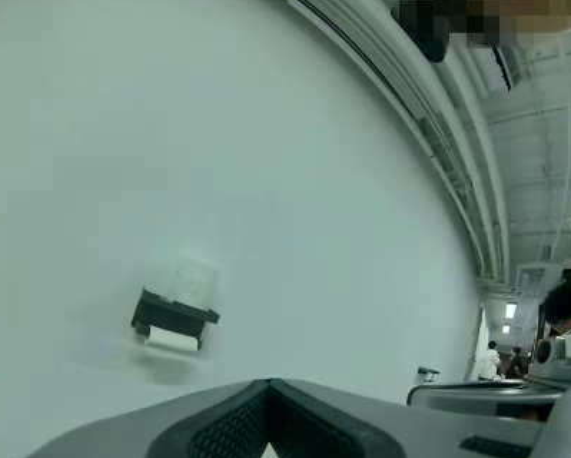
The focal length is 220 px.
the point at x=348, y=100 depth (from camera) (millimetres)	1074
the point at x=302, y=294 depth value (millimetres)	672
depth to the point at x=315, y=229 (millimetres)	753
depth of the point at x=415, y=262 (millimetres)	1247
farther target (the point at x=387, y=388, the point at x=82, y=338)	point at x=387, y=388
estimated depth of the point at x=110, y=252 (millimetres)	378
